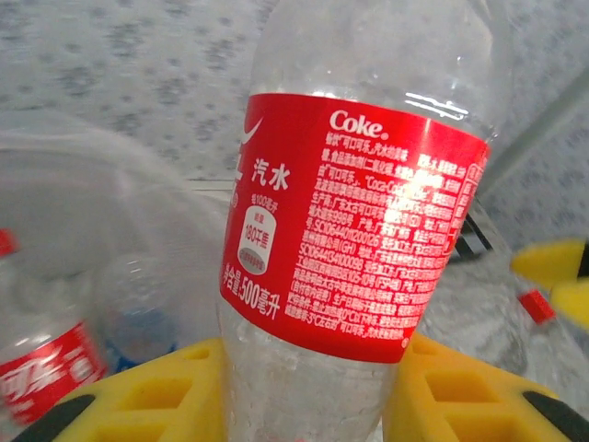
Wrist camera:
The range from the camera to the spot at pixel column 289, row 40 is 6.9 centimetres.
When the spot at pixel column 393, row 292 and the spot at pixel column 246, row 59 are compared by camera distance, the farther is the spot at pixel column 246, row 59.
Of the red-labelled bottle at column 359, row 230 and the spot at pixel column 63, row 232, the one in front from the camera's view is the red-labelled bottle at column 359, row 230.
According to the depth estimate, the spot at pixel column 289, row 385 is 6.9 centimetres from the camera.
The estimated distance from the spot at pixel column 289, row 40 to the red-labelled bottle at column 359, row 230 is 3.9 centimetres.
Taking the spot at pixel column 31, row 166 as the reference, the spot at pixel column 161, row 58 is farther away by 23.3 centimetres.
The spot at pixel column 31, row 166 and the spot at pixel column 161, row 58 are 29.2 centimetres apart.
